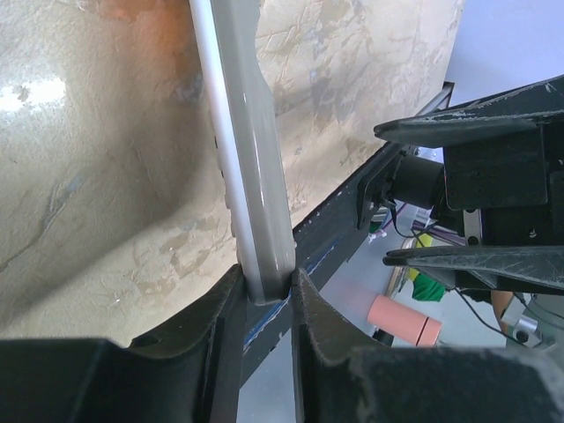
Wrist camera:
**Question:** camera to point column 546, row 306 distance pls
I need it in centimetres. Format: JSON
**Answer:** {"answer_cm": 75.5}

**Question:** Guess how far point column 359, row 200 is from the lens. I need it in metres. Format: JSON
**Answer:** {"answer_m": 0.396}

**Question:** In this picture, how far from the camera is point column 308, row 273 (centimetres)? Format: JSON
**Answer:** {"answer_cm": 34.2}

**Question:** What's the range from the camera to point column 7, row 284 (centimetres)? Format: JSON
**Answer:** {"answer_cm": 11.9}

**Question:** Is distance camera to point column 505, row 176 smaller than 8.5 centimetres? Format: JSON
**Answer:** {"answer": false}

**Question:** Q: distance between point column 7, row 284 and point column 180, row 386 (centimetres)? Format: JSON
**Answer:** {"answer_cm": 10.8}

